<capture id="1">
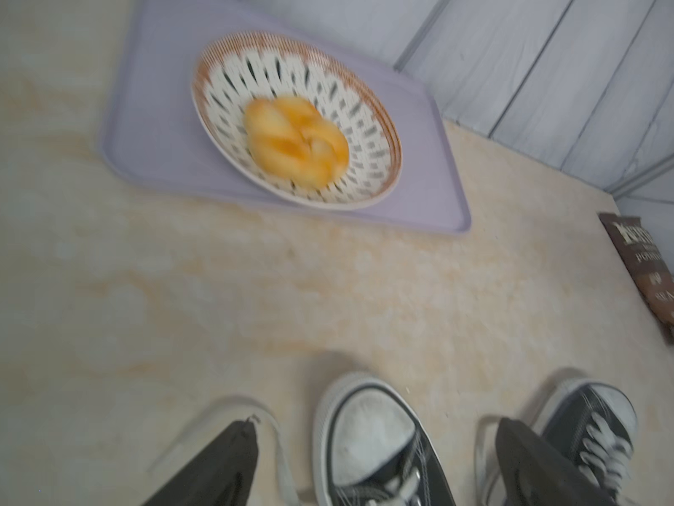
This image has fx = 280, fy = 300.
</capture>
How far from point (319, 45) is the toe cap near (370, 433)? I get 16.5 inches.
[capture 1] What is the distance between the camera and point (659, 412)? 14.2 inches, roughly.
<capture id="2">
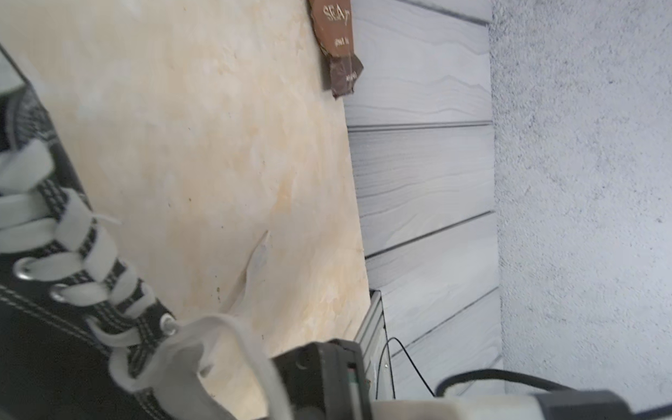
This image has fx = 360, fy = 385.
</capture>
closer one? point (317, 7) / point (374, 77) Point (317, 7) is closer to the camera.
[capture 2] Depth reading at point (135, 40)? Its depth is about 8.4 inches.
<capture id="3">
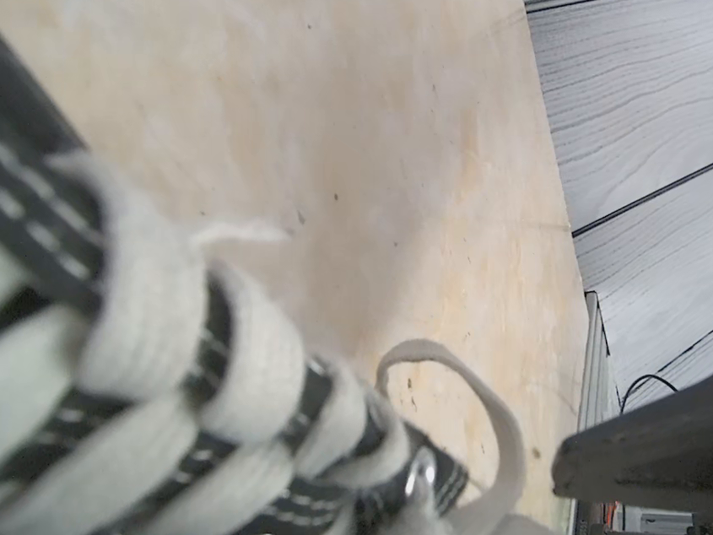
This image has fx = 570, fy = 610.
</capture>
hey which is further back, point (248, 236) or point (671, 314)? Point (671, 314) is farther.
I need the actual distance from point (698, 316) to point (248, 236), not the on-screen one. I'd say 23.9 inches.
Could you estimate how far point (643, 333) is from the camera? Depth: 24.4 inches.
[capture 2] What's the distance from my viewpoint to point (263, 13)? Depth: 14.6 inches.
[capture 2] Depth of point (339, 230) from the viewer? It's roughly 21.6 inches from the lens.
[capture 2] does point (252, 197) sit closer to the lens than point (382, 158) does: Yes.
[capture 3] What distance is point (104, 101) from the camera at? 3.9 inches, roughly.
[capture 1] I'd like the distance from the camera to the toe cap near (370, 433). About 7.4 inches from the camera.
